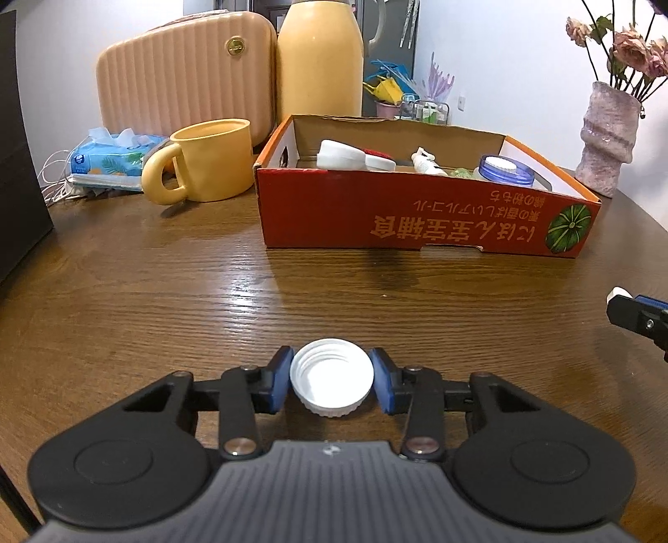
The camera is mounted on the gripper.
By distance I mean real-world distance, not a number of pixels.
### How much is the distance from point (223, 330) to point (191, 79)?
401 mm

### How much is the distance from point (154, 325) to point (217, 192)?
186 mm

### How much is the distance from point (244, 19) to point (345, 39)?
152 mm

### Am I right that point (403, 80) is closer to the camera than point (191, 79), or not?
No

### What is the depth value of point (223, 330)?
188 mm

